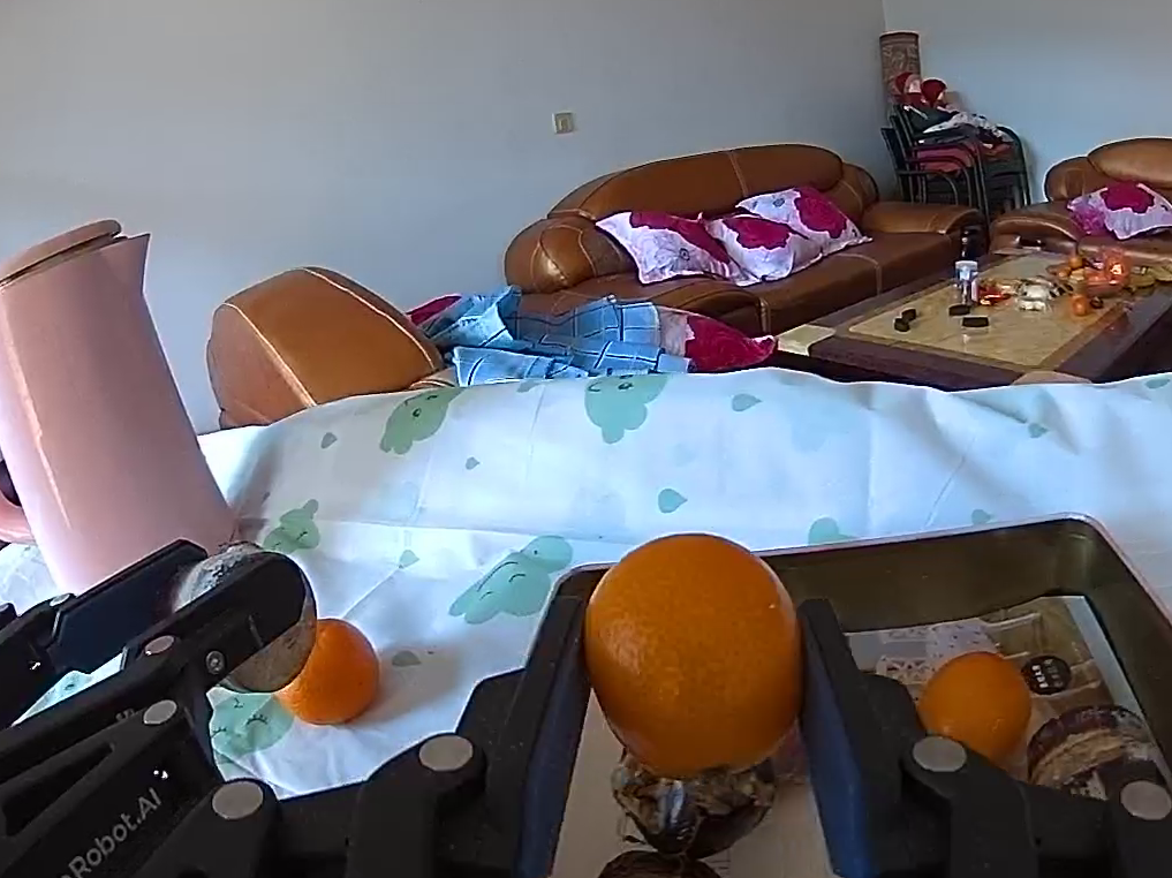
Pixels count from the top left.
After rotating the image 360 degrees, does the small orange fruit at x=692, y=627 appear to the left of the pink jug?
no
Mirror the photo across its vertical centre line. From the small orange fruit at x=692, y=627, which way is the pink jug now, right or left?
right
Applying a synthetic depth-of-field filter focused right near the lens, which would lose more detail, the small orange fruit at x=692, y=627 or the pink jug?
the pink jug
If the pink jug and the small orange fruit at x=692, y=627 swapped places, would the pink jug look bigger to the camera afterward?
yes
